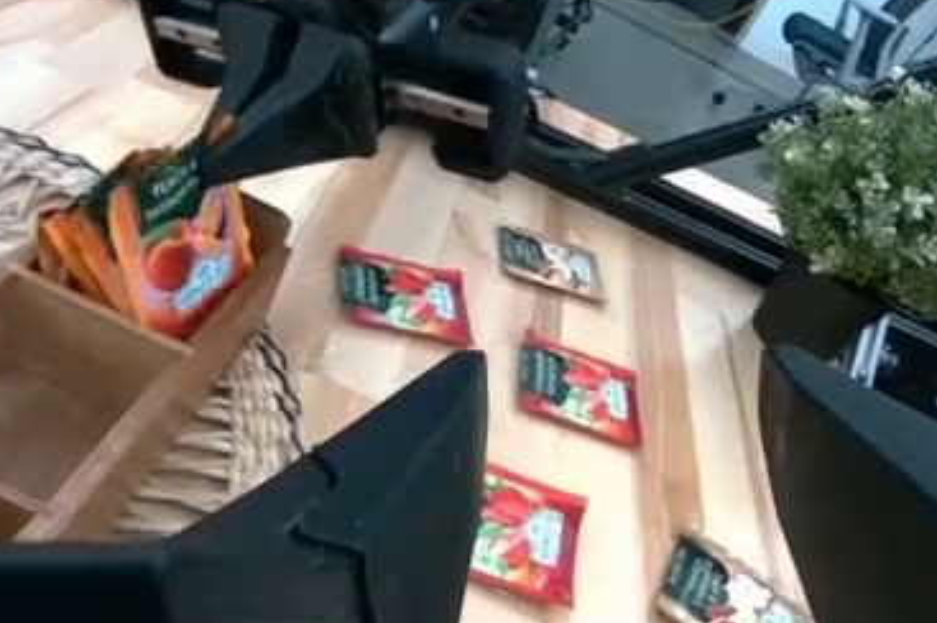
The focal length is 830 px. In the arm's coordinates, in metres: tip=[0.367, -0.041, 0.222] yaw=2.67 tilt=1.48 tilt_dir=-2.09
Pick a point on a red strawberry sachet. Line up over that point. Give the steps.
Red strawberry sachet: pixel (524, 557)
Spot straight below the gripper: below the picture
Error right in the picture ≈ 0.074 m
Error up in the picture ≈ 0.171 m
Picture right, in the arm's axes = (cos(yaw), sin(yaw)) = (cos(2.67), sin(2.67)) = (-0.891, 0.454)
Picture up, in the arm's axes = (-sin(yaw), cos(yaw)) = (-0.454, -0.891)
Move = error right × picture right + error up × picture up = 0.074 × (-0.891, 0.454) + 0.171 × (-0.454, -0.891) = (-0.144, -0.119) m
Target = tip + move = (0.367, -0.041) + (-0.144, -0.119) = (0.223, -0.160) m
Length of the move = √((-0.144)² + (-0.119)²) = 0.187 m
Lined up to begin with (within 0.02 m)? 0.187 ≥ 0.02, so no
